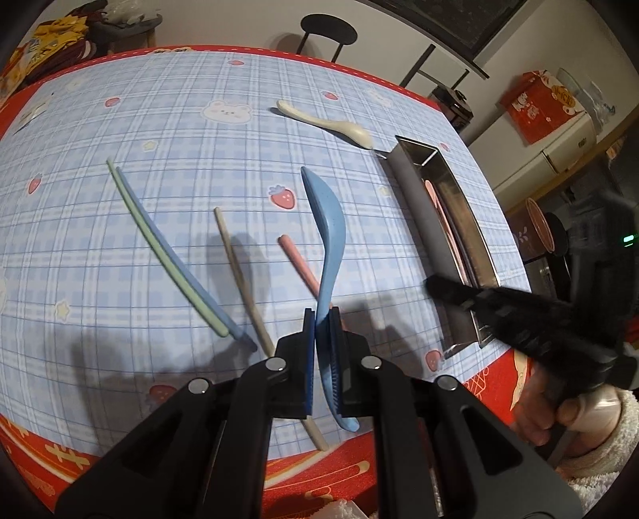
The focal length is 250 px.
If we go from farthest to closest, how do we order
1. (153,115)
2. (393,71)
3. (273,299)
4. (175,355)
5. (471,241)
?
(393,71) → (471,241) → (153,115) → (273,299) → (175,355)

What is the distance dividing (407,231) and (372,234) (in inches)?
2.15

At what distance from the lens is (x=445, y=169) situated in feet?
1.058

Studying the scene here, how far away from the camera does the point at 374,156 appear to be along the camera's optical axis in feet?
1.047

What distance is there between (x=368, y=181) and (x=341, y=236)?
0.635ft

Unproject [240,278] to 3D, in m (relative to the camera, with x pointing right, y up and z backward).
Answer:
(-0.063, -0.018, -0.188)

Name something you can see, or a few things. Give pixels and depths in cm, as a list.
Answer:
- bench (160, 100): 22.8 cm
- metal tray (411, 192): 29.1 cm
- blue spoon (326, 240): 12.0 cm
- pink chopstick (298, 260): 21.3 cm
- cream spoon (332, 126): 29.9 cm
- beige chopstick (236, 264): 19.2 cm

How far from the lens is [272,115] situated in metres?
0.281

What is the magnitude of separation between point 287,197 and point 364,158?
0.448 feet

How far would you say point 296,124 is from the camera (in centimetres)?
29.0

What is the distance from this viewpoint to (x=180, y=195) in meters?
0.196

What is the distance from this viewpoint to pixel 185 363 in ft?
0.485

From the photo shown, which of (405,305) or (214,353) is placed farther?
(405,305)

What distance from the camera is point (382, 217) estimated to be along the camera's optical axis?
0.275 m

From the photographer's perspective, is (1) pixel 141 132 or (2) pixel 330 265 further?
(1) pixel 141 132

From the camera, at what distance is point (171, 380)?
138 millimetres

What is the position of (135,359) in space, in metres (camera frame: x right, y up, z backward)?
(-0.136, -0.077, -0.133)

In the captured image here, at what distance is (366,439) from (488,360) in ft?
0.690
